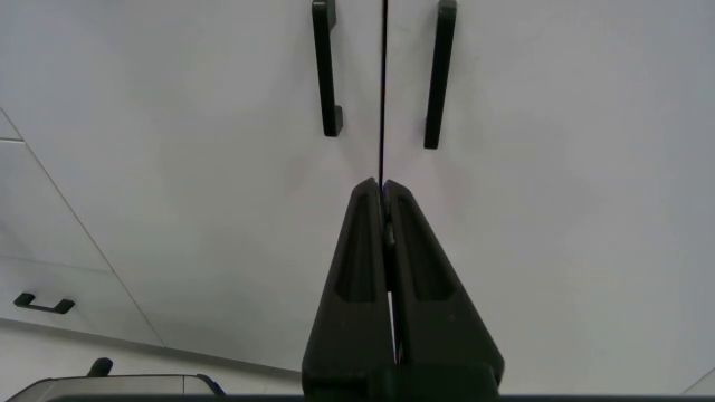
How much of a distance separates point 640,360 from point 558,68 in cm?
41.0

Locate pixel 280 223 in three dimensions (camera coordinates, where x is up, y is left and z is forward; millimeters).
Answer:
(-23, 80, 395)

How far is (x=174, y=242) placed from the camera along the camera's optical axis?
45.3 centimetres

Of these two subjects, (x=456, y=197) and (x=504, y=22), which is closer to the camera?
(x=504, y=22)

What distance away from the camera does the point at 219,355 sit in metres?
0.65

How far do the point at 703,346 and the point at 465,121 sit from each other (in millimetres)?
403

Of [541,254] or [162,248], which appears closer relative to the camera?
[541,254]

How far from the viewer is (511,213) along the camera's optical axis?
0.34 m

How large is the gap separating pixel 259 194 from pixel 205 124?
87 millimetres

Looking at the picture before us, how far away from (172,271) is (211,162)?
22.6cm

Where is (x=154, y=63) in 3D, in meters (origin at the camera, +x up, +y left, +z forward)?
(0.114, 0.163, 0.293)

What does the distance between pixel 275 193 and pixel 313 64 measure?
0.473 ft

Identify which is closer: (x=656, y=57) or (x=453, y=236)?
(x=656, y=57)

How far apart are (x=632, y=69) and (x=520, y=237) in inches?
6.66

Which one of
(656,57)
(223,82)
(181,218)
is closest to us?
(656,57)

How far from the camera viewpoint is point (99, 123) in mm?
346

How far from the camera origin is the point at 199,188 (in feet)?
1.25

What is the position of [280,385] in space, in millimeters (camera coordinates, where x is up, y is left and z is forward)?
(-337, 135, 664)

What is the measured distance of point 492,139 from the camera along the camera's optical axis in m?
0.29

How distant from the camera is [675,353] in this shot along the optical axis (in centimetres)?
42.5

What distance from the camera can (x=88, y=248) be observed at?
1.642ft

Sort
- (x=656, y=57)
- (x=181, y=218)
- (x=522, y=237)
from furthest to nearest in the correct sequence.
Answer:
(x=181, y=218) → (x=522, y=237) → (x=656, y=57)

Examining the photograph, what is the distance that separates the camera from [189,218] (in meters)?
0.42
